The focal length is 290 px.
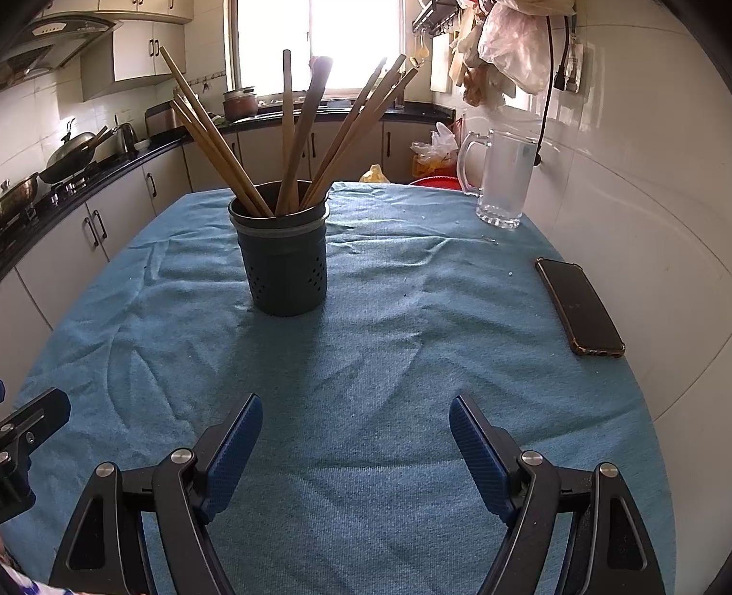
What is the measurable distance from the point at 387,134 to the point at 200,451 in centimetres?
146.8

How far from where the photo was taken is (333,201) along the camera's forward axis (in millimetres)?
465

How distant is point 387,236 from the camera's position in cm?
37.6

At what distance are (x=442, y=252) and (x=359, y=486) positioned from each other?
0.278m

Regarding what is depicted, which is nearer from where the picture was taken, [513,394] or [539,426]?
[539,426]

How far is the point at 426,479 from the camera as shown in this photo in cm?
15.3

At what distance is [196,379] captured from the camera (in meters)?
0.201

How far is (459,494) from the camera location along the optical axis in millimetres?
144

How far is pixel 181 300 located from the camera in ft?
0.889

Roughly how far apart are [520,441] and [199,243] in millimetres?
430

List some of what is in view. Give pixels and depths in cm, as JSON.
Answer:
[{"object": "dark utensil holder", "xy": [282, 260], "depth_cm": 22.1}, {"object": "blue cloth", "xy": [408, 370], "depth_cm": 21.9}, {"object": "phone", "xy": [581, 307], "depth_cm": 27.3}]

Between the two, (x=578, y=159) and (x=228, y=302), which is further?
(x=578, y=159)

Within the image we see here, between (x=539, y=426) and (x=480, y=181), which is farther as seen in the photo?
(x=480, y=181)

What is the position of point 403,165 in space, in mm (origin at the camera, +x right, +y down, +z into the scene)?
(190, -667, 1367)

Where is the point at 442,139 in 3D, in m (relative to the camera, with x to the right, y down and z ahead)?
(0.320, -0.657, 1.058)

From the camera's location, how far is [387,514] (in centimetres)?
13.6

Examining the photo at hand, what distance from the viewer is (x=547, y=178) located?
0.539 metres

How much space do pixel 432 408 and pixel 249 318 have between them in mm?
177
